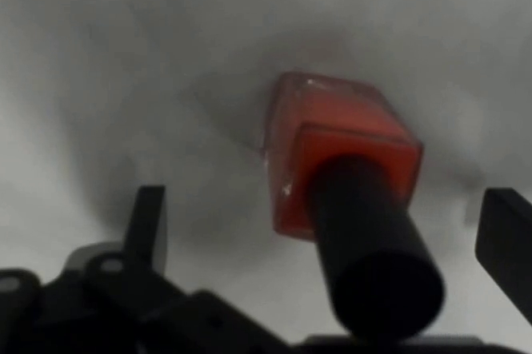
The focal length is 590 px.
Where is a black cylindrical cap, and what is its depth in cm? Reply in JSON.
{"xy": [383, 279], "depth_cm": 9.1}
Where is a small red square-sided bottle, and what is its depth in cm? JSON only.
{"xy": [334, 119], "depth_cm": 12.4}
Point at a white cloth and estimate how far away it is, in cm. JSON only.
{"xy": [14, 11], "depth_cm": 15.4}
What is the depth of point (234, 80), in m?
0.158
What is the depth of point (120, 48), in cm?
15.6
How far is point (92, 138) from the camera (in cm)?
16.6
